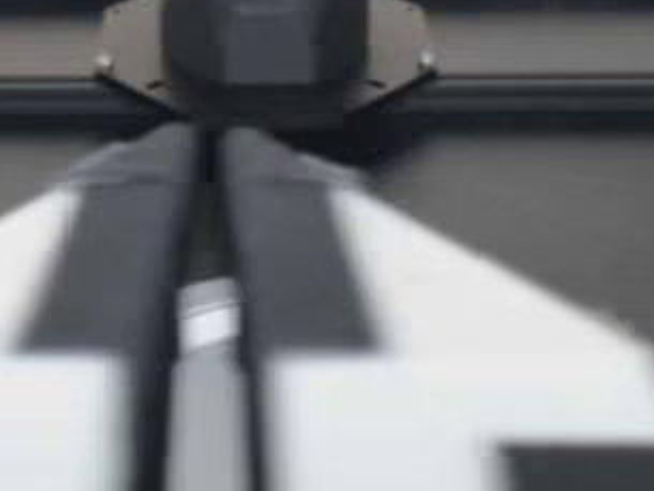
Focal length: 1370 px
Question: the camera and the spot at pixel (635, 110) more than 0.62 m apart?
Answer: yes

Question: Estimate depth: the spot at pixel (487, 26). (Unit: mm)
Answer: about 959 mm

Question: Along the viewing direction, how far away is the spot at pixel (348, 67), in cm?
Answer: about 81.0 cm

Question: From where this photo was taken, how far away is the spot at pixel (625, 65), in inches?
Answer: about 35.9 in

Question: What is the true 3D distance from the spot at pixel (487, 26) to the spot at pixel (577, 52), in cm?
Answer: about 6.8 cm

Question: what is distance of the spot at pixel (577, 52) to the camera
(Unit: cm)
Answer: about 92.7 cm

